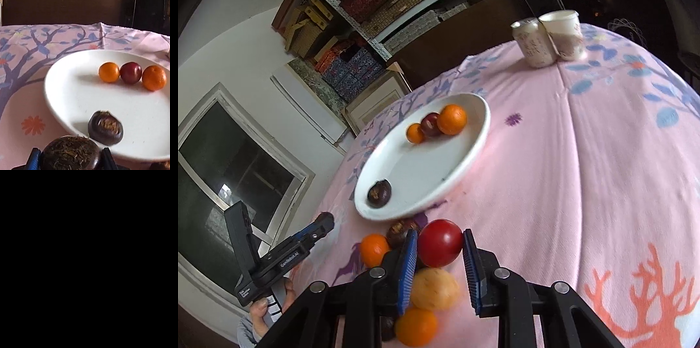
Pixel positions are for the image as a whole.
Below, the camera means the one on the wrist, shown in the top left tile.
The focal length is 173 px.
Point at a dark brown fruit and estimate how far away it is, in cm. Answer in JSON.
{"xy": [70, 166], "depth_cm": 10.1}
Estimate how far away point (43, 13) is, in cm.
97.1
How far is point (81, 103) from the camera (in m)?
0.253
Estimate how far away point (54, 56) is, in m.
0.369
